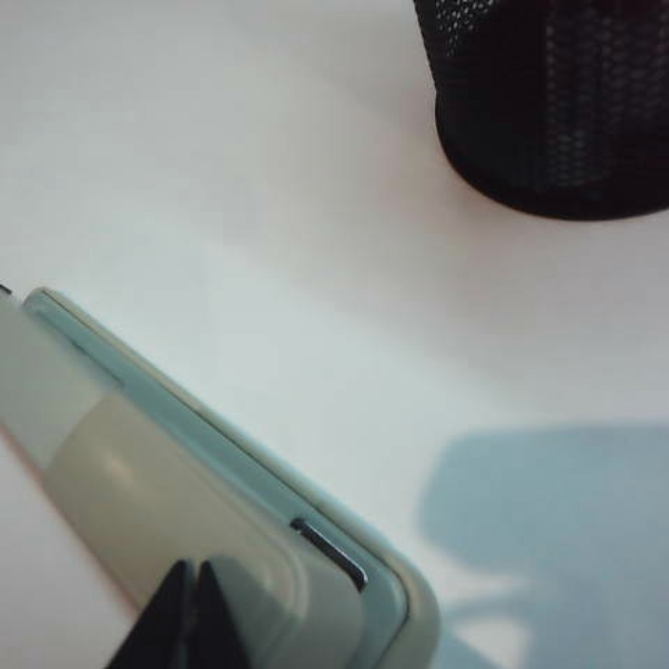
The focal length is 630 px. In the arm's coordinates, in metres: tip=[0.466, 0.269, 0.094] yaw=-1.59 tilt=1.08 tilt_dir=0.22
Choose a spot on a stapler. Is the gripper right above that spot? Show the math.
Stapler: pixel (174, 489)
Going straight down, the gripper lands at: (220, 585)
Error right in the picture ≈ -0.011 m
Error up in the picture ≈ 0.018 m
Picture right, in the arm's axes = (cos(yaw), sin(yaw)) = (cos(-1.59), sin(-1.59)) = (-0.019, -1.000)
Picture up, in the arm's axes = (-sin(yaw), cos(yaw)) = (1.000, -0.019)
Move = error right × picture right + error up × picture up = -0.011 × (-0.019, -1.000) + 0.018 × (1.000, -0.019) = (0.018, 0.011) m
New position = tip + move = (0.466, 0.269) + (0.018, 0.011) = (0.484, 0.280) m
Length of the move = √(0.018² + 0.011²) = 0.021 m
Lined up (within 0.02 m)? 0.021 ≥ 0.02, so no
